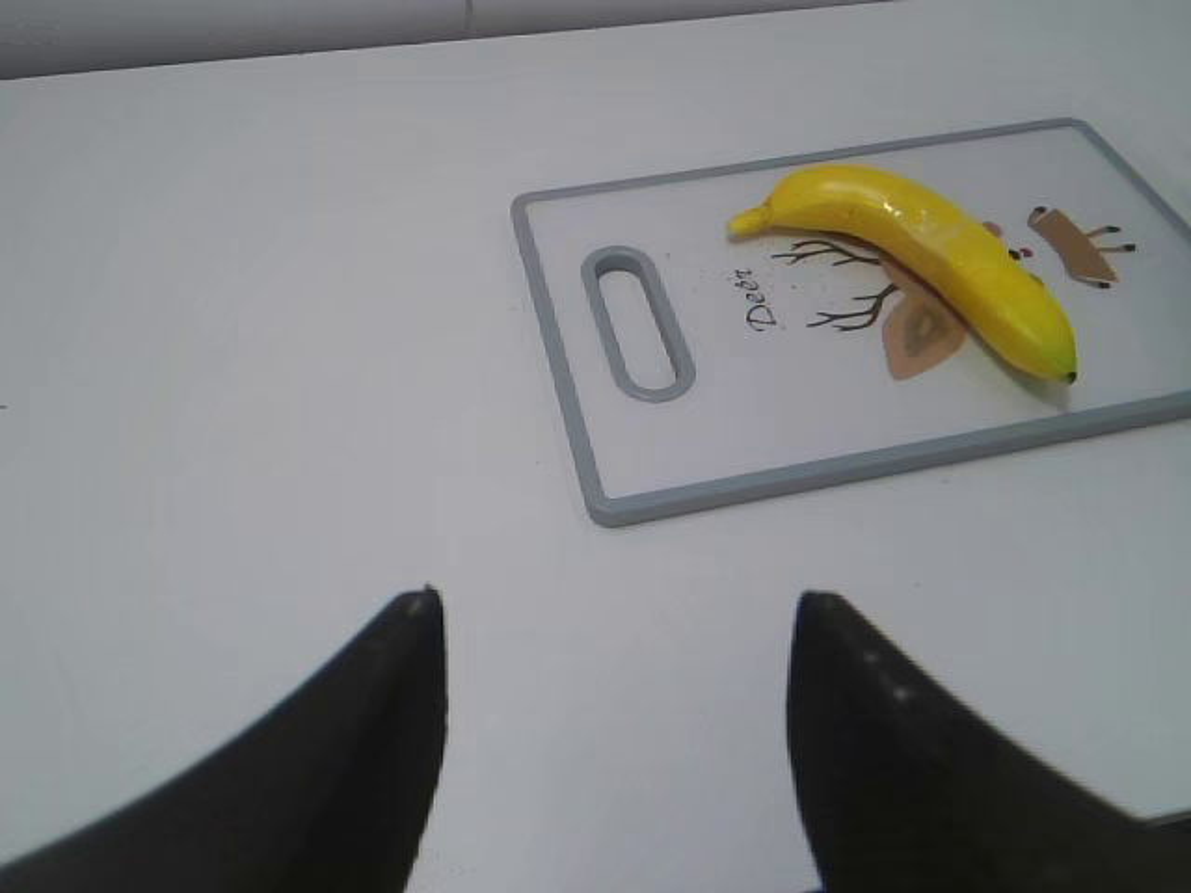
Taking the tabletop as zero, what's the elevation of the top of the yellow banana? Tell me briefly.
Its top is 4.0 cm up.

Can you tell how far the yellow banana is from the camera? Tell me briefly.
The yellow banana sits about 42.8 cm away.

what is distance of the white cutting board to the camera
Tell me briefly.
It's about 43.0 cm away.

